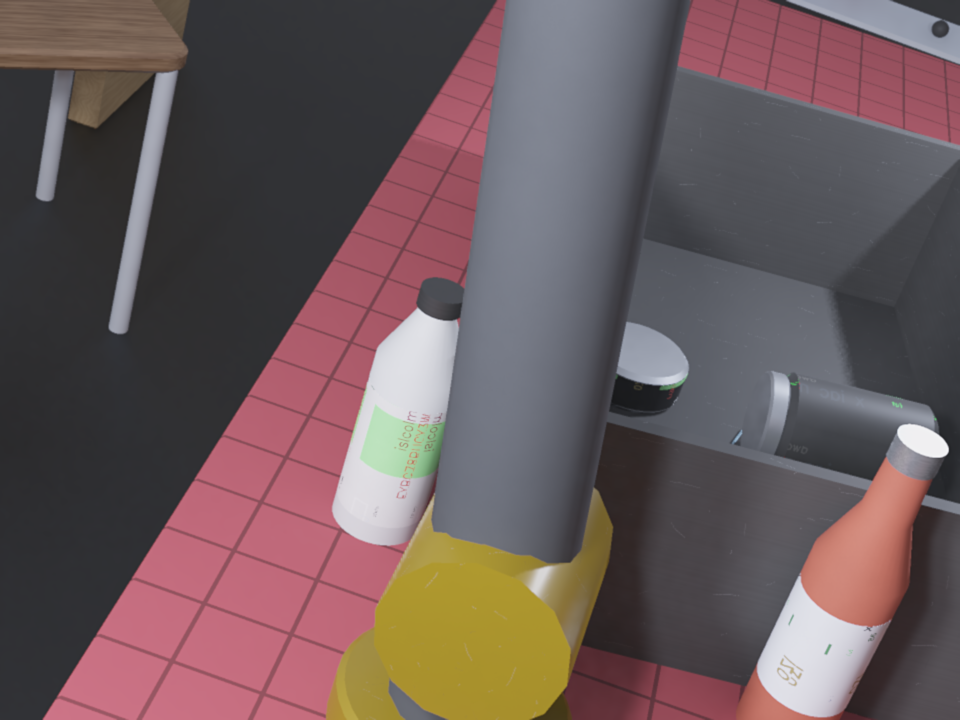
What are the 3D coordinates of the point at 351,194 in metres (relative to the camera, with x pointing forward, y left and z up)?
(3.191, 0.231, 0.297)

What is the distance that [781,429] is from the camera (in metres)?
1.30

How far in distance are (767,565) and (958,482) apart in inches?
14.02

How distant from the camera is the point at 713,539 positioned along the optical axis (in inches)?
43.11

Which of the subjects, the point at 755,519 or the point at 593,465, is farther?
the point at 755,519

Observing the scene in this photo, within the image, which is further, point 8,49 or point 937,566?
point 8,49

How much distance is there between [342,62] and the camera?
12.006ft

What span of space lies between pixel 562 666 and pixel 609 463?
7.14 inches

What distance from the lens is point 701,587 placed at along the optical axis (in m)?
1.11

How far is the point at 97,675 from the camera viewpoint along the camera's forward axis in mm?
1010

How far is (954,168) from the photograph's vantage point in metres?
1.59

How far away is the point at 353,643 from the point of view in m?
1.04

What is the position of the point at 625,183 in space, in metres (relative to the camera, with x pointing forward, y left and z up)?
(0.820, -0.067, 0.082)

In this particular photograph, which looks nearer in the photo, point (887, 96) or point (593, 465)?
point (593, 465)

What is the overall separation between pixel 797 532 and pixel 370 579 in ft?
0.90

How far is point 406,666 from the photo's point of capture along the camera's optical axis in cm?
94.7

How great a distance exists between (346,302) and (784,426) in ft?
1.19
